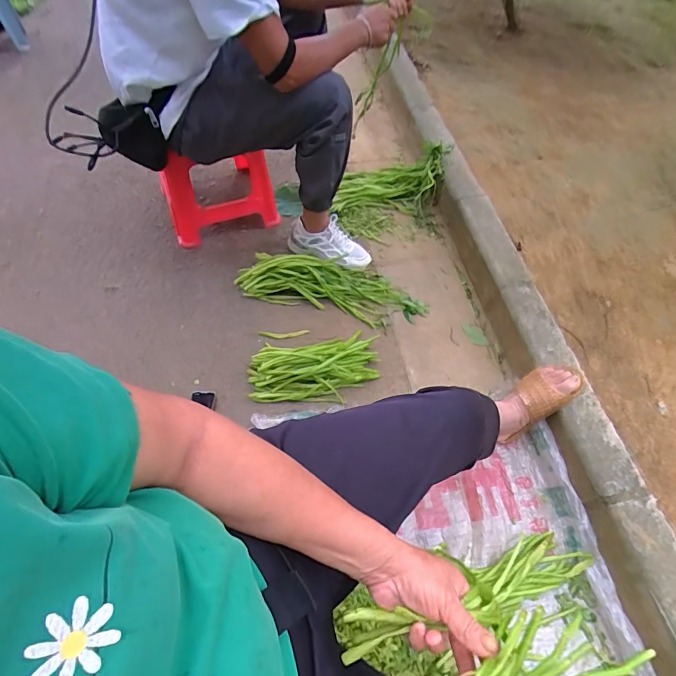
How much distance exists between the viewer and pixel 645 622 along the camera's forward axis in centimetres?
66.3

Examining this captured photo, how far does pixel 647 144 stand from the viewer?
1397mm

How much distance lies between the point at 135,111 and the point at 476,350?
2.903ft

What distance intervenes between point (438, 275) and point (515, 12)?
4.540 feet

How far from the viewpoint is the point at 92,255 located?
42.91 inches

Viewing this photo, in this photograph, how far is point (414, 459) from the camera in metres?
0.47

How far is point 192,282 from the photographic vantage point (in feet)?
3.36

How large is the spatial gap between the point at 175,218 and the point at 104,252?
200mm

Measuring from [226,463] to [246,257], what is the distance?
31.50 inches

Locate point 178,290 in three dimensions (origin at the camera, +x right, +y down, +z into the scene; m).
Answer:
(-0.394, -0.117, 1.011)

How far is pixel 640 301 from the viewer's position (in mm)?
1035

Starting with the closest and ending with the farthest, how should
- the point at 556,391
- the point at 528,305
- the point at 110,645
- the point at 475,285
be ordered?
the point at 110,645 < the point at 556,391 < the point at 528,305 < the point at 475,285

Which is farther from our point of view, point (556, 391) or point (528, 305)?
point (528, 305)

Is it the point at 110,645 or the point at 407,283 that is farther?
the point at 407,283

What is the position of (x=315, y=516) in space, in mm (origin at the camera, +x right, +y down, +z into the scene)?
(-19, 154, 354)

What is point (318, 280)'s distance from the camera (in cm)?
100.1

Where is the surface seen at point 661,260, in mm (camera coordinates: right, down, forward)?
(867, -207, 1099)

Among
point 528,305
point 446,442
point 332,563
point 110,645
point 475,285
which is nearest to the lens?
point 110,645

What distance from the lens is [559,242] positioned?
3.731 ft

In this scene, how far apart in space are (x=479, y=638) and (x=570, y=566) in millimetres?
541

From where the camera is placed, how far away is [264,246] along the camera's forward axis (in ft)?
3.53

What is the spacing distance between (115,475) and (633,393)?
41.00 inches

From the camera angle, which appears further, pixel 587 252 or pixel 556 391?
pixel 587 252
